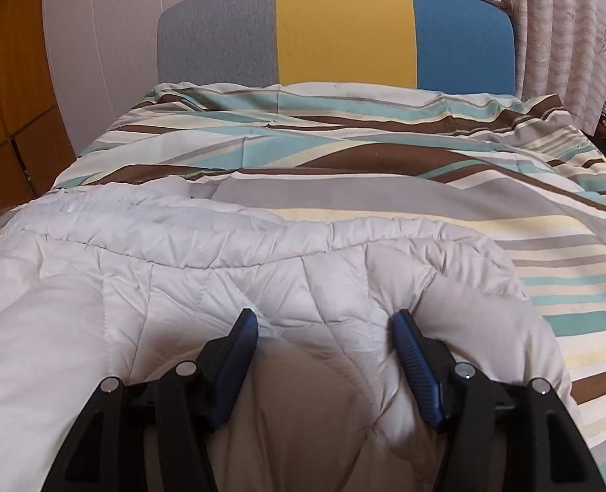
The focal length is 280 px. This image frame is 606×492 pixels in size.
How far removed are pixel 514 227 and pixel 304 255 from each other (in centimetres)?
17.2

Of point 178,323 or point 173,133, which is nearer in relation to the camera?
point 178,323

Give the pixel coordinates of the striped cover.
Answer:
(595,262)

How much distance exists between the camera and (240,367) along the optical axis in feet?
0.28

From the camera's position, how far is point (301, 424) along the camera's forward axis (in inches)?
2.97

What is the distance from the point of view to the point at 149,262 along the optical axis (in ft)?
0.42

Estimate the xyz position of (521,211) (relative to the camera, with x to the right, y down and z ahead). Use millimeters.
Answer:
(179, -30, 178)

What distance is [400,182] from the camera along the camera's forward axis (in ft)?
0.73

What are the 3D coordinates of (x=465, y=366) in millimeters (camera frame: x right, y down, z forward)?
(47, 36, 67)

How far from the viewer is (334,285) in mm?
119

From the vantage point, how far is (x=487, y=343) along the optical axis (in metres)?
0.09

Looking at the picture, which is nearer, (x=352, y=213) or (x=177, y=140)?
(x=352, y=213)

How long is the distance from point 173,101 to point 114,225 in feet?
2.12

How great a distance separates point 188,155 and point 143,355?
1.061 feet

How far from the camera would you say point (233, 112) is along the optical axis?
59.0 centimetres

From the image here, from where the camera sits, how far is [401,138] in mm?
427

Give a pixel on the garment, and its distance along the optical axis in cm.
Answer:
[189, 271], 12.6 cm

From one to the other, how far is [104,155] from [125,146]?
4.9 centimetres

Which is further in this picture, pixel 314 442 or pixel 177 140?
pixel 177 140
